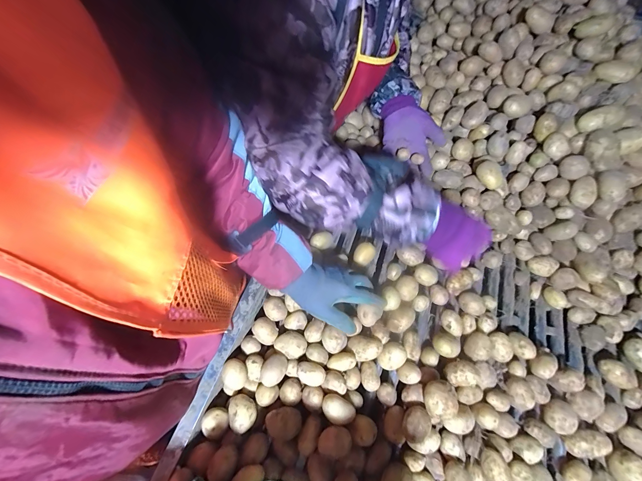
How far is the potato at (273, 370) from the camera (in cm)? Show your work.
Opposite edges: (281, 354), (266, 386)
Physical size ~ 5.8 cm
Apparent size = sqrt((281 - 266)**2 + (386 - 354)**2) = 35 px
Focal length ~ 280 px
Depth = focal length * physical size / apparent size = 280 * 5.8 / 35 = 46.4 cm
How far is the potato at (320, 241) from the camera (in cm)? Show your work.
Opposite edges: (310, 240), (333, 240)
Physical size ~ 4.7 cm
Apparent size = 333 - 310 = 23 px
Depth = focal length * physical size / apparent size = 280 * 4.7 / 23 = 57.2 cm
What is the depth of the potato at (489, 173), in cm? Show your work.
Opposite edges: (489, 160), (490, 189)
Physical size ~ 6.1 cm
Apparent size = sqrt((490 - 489)**2 + (189 - 160)**2) = 29 px
Depth = focal length * physical size / apparent size = 280 * 6.1 / 29 = 58.9 cm
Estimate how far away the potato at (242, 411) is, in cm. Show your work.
Opposite edges: (241, 393), (241, 434)
Physical size ~ 6.2 cm
Apparent size = 434 - 393 = 41 px
Depth = focal length * physical size / apparent size = 280 * 6.2 / 41 = 42.3 cm
